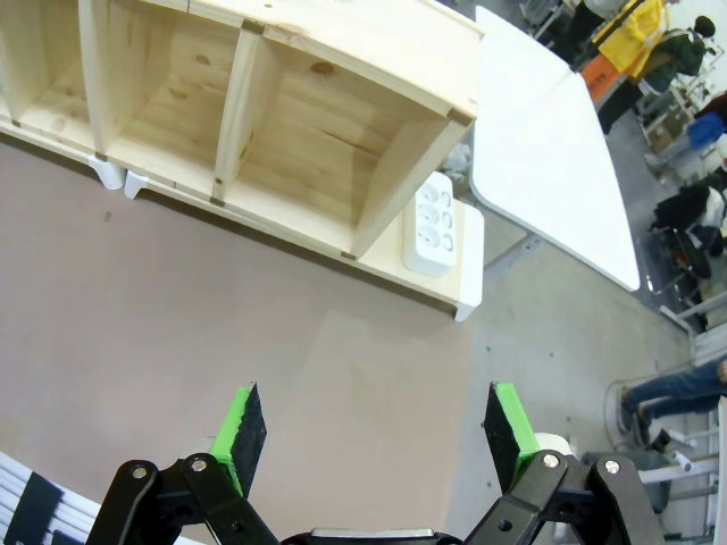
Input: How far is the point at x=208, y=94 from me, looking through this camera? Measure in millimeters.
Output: 554 millimeters
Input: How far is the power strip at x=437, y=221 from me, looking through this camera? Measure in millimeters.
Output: 605 millimeters
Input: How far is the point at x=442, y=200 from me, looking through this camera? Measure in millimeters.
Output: 631 millimeters
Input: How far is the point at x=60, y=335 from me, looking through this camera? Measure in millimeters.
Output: 413 millimeters
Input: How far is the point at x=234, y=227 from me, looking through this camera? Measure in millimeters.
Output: 570 millimeters
